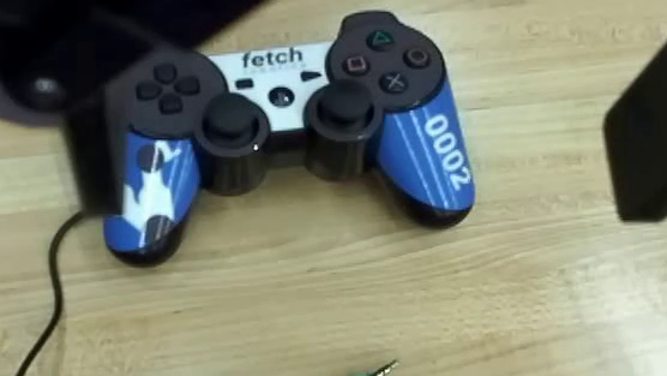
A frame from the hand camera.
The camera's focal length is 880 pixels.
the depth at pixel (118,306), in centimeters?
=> Roughly 29.6 centimeters.
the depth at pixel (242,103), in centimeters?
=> Roughly 30.1 centimeters.
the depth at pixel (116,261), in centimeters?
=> Roughly 30.4 centimeters.
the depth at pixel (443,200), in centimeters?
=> Roughly 31.4 centimeters.
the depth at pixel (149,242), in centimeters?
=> Roughly 28.9 centimeters.
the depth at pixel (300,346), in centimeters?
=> Roughly 30.1 centimeters.
